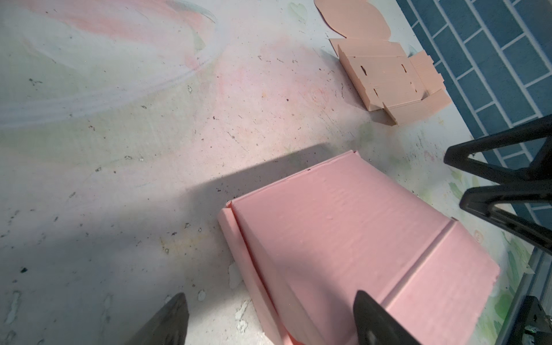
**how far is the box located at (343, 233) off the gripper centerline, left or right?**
right 5.3 centimetres

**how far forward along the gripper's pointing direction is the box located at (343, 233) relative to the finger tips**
roughly 4.4 centimetres

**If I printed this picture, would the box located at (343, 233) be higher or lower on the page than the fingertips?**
higher

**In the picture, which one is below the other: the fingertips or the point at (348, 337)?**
the point at (348, 337)

